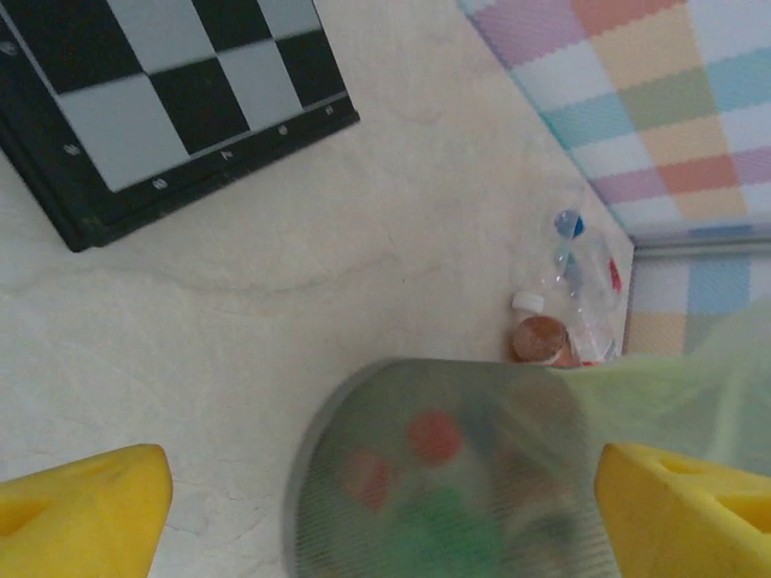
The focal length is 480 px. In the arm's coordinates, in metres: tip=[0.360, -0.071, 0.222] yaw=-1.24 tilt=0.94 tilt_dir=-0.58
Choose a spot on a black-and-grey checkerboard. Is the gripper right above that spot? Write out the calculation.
Black-and-grey checkerboard: at (170, 90)
Where the gripper would land: (77, 381)
Gap right in the image ≈ 0.022 m
Gap up in the image ≈ 0.137 m
Image right, in the arm's axes = (cos(yaw), sin(yaw)) = (cos(-1.24), sin(-1.24)) = (0.325, -0.946)
Image up, in the arm's axes = (-sin(yaw), cos(yaw)) = (0.946, 0.325)
Move = gap right × image right + gap up × image up = 0.022 × (0.325, -0.946) + 0.137 × (0.946, 0.325) = (0.137, 0.024) m
Goal = tip + move = (0.360, -0.071) + (0.137, 0.024) = (0.497, -0.047) m
Length of the move = √(0.137² + 0.024²) = 0.139 m
Lined up (within 0.02 m)? 0.139 ≥ 0.02, so no
